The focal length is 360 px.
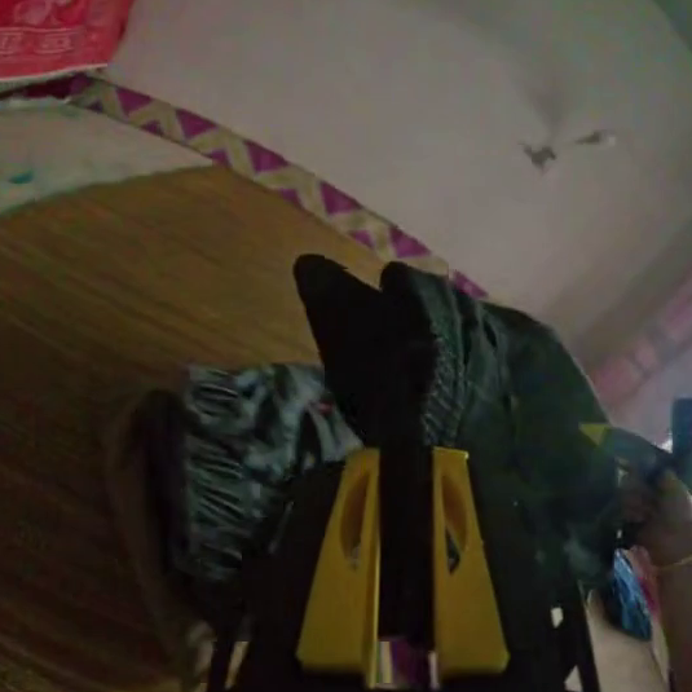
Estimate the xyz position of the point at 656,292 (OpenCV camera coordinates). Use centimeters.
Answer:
(217.0, -54.1, 205.9)

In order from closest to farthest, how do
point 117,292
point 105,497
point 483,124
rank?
point 105,497 < point 117,292 < point 483,124

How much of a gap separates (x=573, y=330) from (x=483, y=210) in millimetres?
1088

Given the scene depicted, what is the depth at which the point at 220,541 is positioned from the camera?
296mm

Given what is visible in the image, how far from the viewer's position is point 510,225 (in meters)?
2.042

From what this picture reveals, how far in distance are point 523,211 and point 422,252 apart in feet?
2.144

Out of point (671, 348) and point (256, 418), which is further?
point (671, 348)

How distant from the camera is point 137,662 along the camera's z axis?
23.7 centimetres

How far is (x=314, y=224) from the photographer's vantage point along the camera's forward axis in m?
1.917

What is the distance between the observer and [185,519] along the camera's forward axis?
28.2 cm

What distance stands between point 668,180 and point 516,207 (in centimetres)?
105.6

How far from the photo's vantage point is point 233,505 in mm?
305

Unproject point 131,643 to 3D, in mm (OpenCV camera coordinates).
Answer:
(-232, 265, 249)

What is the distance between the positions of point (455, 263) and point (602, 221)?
3.221 feet

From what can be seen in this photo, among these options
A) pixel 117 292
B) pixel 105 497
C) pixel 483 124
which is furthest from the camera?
pixel 483 124

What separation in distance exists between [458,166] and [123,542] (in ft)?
7.125

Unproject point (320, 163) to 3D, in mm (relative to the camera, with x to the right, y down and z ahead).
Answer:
(-170, -1019, 1980)

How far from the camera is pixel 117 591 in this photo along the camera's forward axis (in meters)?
0.279

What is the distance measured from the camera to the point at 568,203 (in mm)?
1906

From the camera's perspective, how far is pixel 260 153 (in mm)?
1950

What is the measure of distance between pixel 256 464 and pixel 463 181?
205.5cm

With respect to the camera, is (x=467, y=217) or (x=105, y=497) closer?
(x=105, y=497)

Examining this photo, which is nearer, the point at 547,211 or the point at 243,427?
the point at 243,427
